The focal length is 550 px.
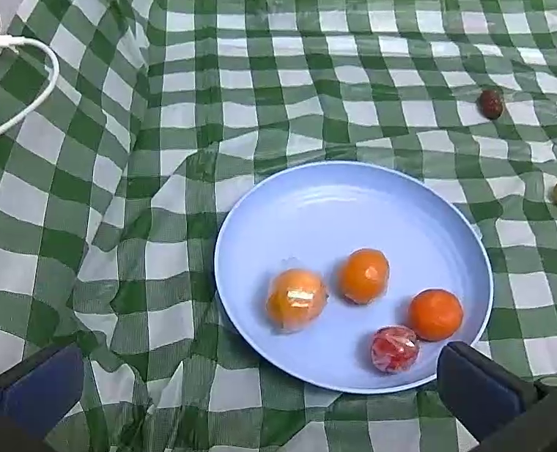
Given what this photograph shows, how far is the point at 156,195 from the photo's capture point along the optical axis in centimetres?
41.8

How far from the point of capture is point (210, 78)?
21.44 inches

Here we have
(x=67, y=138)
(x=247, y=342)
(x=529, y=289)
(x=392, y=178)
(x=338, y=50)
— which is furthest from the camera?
(x=338, y=50)

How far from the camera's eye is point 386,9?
2.080 feet

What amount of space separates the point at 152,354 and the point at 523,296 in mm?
279

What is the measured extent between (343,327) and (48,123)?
24.8cm

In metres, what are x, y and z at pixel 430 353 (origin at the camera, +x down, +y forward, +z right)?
(0.087, 0.353, 0.103)

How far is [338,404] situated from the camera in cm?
33.2

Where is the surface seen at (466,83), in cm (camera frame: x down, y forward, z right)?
(-15.8, 56.7, 21.0)

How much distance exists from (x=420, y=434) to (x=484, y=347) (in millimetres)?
87

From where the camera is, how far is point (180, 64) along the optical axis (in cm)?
56.1

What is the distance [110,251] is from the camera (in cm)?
38.1

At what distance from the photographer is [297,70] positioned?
563 millimetres

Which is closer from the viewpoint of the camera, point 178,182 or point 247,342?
point 247,342

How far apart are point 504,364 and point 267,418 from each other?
6.82 inches

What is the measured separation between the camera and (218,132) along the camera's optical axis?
0.49 m

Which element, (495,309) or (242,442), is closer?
(242,442)

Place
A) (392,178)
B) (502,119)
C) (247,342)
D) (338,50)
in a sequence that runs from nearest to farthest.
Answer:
(247,342) < (392,178) < (502,119) < (338,50)

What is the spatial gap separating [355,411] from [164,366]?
12.3 cm

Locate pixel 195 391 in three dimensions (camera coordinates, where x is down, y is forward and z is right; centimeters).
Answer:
(10.0, 31.5, -5.0)

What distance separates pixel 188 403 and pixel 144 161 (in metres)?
0.23

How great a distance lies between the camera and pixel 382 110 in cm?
53.1

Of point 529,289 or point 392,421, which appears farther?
point 529,289
